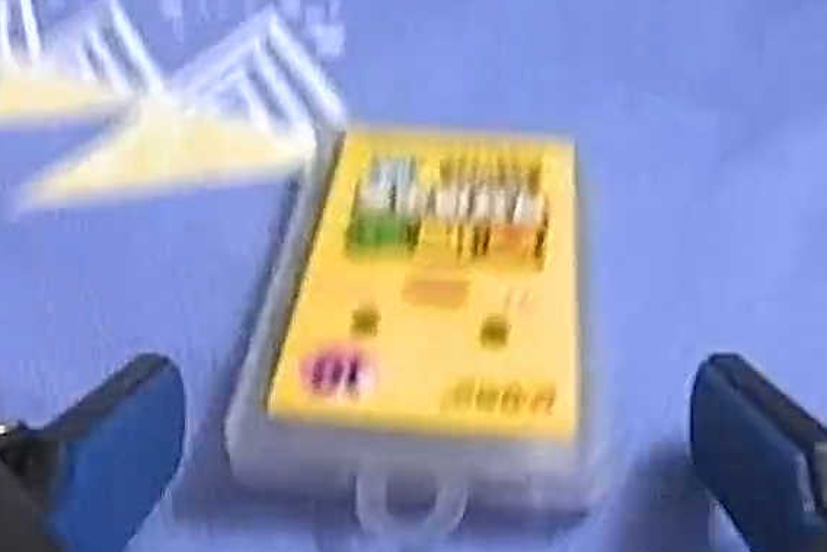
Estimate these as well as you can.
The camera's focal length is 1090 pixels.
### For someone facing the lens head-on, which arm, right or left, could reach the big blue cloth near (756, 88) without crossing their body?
Left.

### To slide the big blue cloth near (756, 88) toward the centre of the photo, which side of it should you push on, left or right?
Right.

